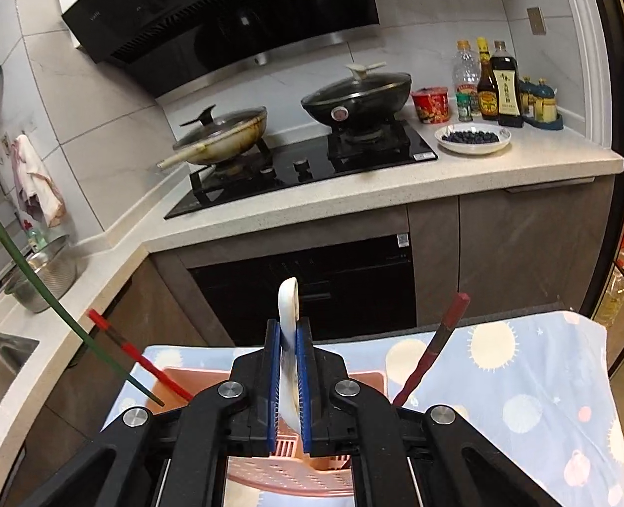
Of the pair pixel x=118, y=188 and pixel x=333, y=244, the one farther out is pixel x=118, y=188.
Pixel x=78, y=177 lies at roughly 0.673 metres from the camera.
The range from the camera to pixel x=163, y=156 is 1.080 metres.
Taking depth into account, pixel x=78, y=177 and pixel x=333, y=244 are 0.739 metres apart.
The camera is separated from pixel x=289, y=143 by 1.088 metres.
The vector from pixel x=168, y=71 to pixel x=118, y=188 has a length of 0.478 metres.
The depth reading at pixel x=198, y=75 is 0.942 metres.
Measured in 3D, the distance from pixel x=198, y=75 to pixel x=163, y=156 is 0.352 metres.
